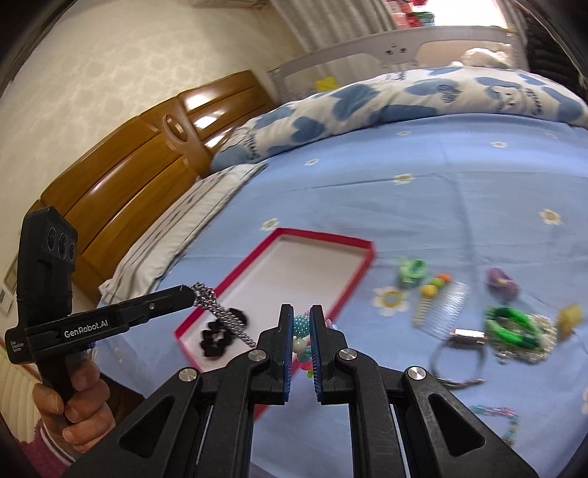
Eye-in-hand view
1. Next: the spot at pixel 278,215 or the headboard at 121,176, which is closer to the camera?
the spot at pixel 278,215
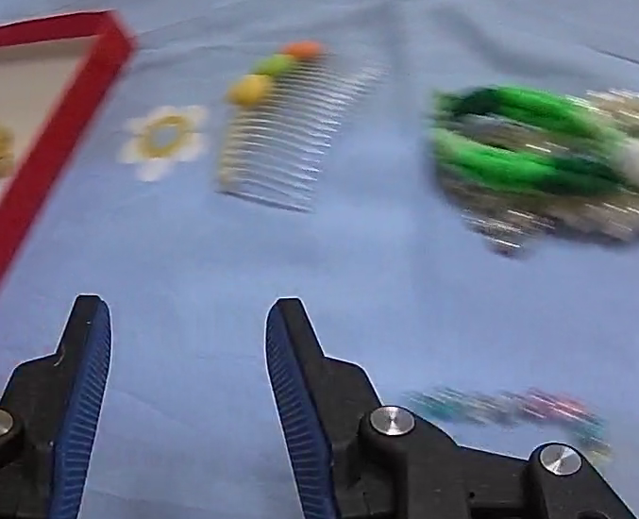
2. Next: the spot at pixel 161,425 or the spot at pixel 241,113, which is closer to the camera?
the spot at pixel 161,425
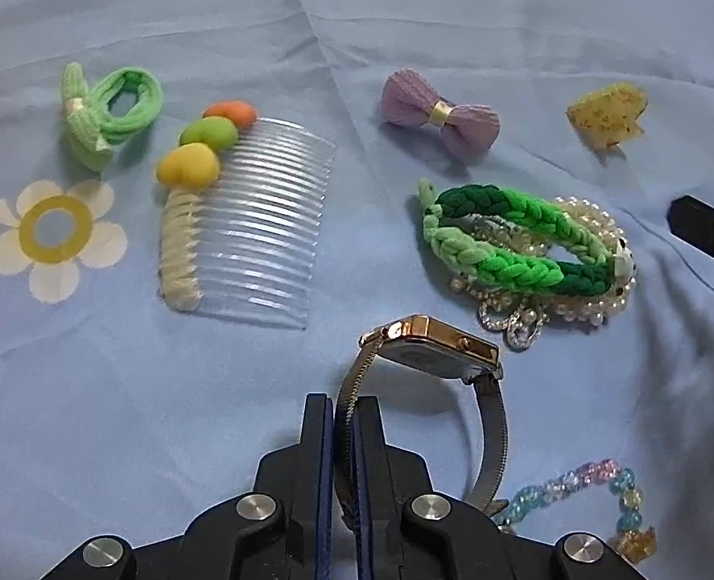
3. Next: the spot at pixel 522,246 or the watch at 431,347, which is closer to the camera?
the watch at 431,347
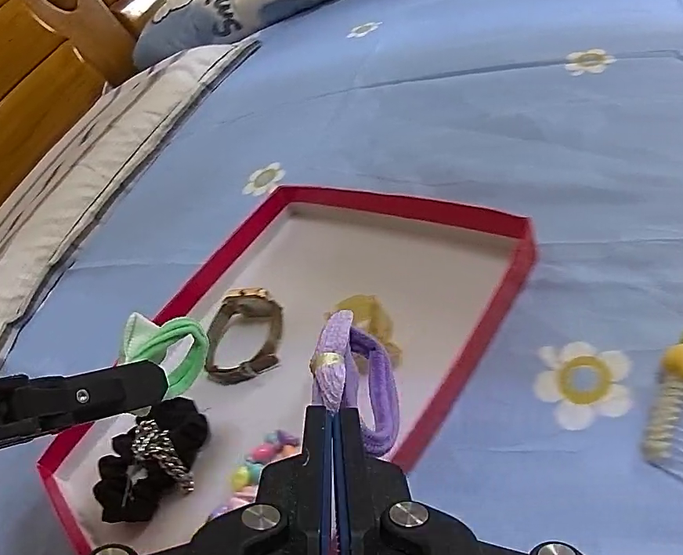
4. Next: the spot at pixel 421,122 or the spot at pixel 382,96, which is closer to the camera?
the spot at pixel 421,122
